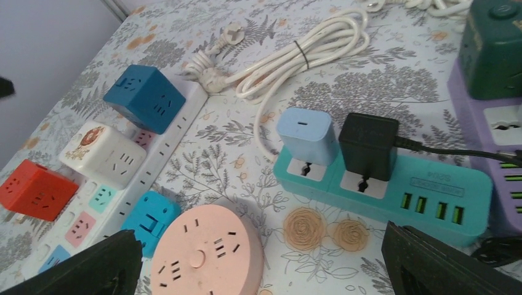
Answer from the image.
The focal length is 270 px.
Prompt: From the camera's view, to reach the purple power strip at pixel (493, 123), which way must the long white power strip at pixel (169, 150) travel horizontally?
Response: right

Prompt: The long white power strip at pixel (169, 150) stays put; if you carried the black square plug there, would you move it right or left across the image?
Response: left

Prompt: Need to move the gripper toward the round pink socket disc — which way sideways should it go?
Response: left

